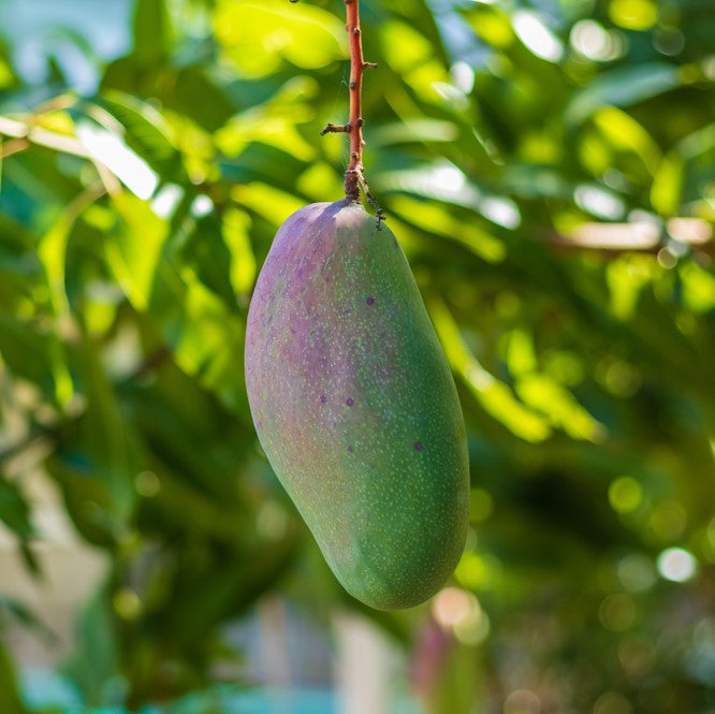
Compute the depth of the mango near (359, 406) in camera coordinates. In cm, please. 54.4 centimeters
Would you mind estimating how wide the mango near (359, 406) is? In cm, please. 6.4 centimeters
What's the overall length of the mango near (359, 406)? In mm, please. 132 millimeters
